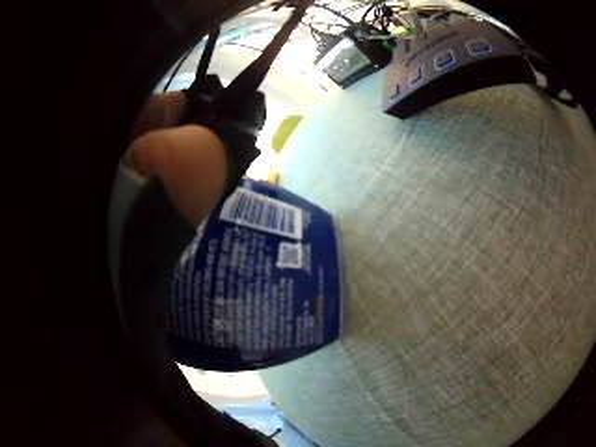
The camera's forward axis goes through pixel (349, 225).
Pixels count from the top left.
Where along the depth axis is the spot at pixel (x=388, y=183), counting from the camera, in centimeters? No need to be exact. 8
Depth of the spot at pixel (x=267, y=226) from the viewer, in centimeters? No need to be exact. 7
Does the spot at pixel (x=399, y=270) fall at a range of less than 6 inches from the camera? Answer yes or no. yes
